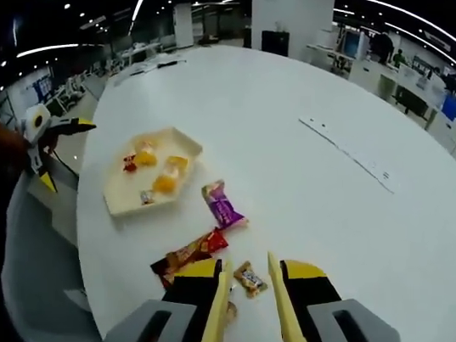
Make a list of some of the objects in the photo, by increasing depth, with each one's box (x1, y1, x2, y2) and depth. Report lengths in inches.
1. brown red snack packet: [234, 261, 267, 298], 7.5 in
2. brown red snack packet: [150, 228, 228, 289], 8.3 in
3. purple candy wrapper: [201, 180, 246, 230], 10.3 in
4. cream octagonal tray: [104, 127, 202, 216], 10.9 in
5. orange wrapped candy: [153, 156, 189, 193], 11.6 in
6. brown red snack packet: [123, 153, 138, 172], 11.6 in
7. orange wrapped candy: [133, 141, 157, 166], 12.0 in
8. white cabinet: [348, 60, 381, 94], 60.9 in

